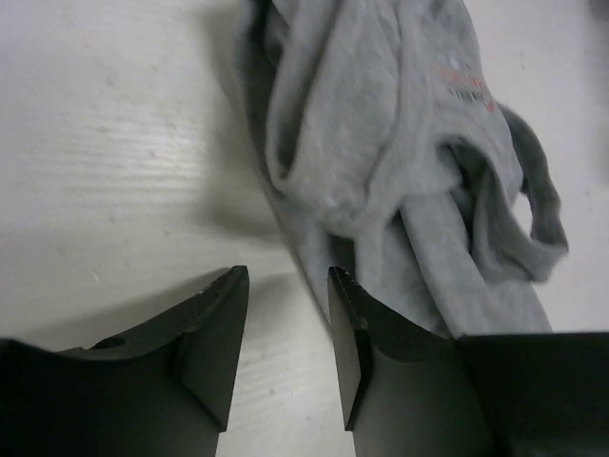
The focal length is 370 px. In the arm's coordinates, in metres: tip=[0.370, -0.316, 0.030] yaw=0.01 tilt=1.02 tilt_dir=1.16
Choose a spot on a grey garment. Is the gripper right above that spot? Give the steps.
Grey garment: pixel (417, 230)
Going straight down, the gripper lands at: (268, 272)
Error right in the image ≈ 0.050 m
Error up in the image ≈ 0.017 m
Image right, in the arm's axes = (cos(yaw), sin(yaw)) = (cos(0.01), sin(0.01)) = (1.000, 0.010)
Image up, in the arm's axes = (-sin(yaw), cos(yaw)) = (-0.010, 1.000)
Move = error right × image right + error up × image up = 0.050 × (1.000, 0.010) + 0.017 × (-0.010, 1.000) = (0.050, 0.018) m
New position = tip + move = (0.370, -0.316) + (0.050, 0.018) = (0.420, -0.298) m
Distance to move = √(0.050² + 0.018²) = 0.053 m
Lined up (within 0.02 m)? 0.053 ≥ 0.02, so no
